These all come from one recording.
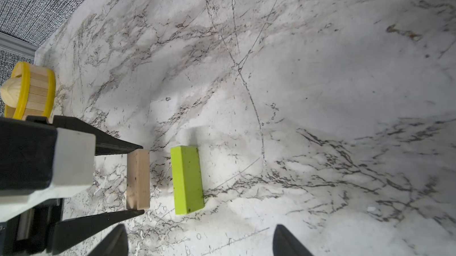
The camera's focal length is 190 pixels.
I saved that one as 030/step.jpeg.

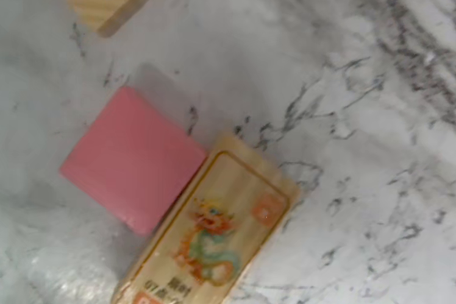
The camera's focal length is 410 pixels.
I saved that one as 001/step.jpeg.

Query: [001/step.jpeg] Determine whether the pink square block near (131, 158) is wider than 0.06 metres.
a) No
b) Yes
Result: a
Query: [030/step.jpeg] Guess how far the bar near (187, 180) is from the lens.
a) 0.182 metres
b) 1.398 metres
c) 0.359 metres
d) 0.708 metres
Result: a
